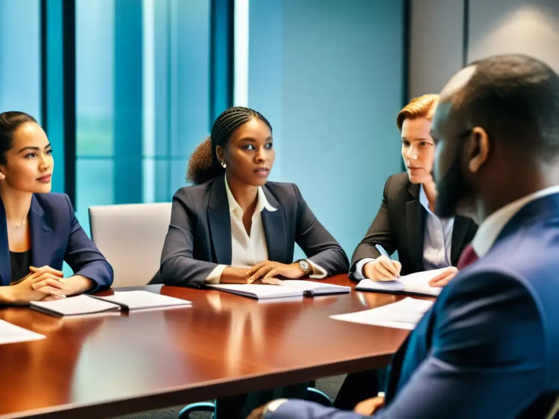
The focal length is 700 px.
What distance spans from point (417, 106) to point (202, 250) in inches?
43.5

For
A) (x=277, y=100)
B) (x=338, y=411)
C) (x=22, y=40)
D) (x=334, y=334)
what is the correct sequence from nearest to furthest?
(x=338, y=411)
(x=334, y=334)
(x=22, y=40)
(x=277, y=100)

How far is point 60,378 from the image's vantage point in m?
1.37

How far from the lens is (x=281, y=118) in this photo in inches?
220

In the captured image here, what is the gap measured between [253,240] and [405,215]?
692mm

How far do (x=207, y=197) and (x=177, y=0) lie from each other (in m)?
2.62

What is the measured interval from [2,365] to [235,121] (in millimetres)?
1893

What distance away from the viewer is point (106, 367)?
4.80ft

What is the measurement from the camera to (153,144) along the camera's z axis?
17.0 feet

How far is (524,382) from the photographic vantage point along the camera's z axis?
2.71 feet

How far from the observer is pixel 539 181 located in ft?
3.15

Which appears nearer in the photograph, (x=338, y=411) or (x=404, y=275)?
(x=338, y=411)

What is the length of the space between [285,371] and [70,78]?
3793 millimetres

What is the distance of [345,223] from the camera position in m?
6.12

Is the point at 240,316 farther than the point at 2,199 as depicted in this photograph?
No

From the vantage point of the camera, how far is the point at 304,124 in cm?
576

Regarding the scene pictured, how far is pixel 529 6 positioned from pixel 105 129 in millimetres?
3305

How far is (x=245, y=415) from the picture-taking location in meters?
2.44

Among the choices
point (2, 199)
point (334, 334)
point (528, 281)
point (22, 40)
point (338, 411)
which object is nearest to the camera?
point (528, 281)

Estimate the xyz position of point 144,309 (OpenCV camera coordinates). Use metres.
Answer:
(-0.42, 0.31, 2.15)

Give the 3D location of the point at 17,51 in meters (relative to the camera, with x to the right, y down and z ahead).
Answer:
(-1.70, -1.03, 4.54)

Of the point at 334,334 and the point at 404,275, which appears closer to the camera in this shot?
the point at 334,334

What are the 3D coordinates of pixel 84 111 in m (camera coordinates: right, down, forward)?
(-1.35, -0.68, 4.82)
